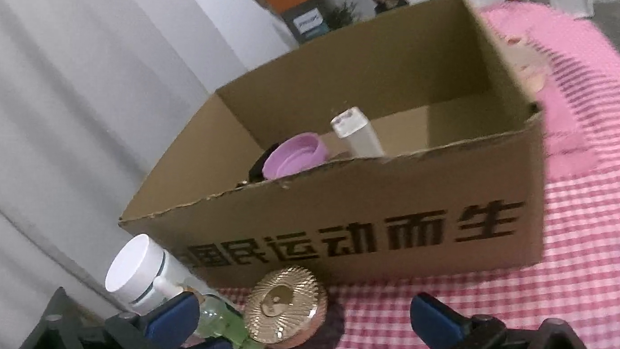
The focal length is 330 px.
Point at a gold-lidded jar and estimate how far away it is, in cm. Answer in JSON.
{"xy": [285, 309], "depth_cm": 20.4}
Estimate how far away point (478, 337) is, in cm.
7.5
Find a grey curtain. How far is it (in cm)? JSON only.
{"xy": [51, 100], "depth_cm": 91.5}
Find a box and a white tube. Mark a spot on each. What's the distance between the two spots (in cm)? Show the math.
Box: pixel (388, 194), depth ≈ 15.3 cm
White tube: pixel (356, 135), depth ≈ 27.9 cm
Difference in the image plane ≈ 6.1 cm
Depth difference = 27.9 - 15.3 = 12.6 cm
Distance = sqrt(difference in the image plane^2 + depth difference^2) = sqrt(6.1^2 + 12.6^2) = 14.0 cm
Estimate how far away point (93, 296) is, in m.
0.991
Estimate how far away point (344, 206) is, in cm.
16.9
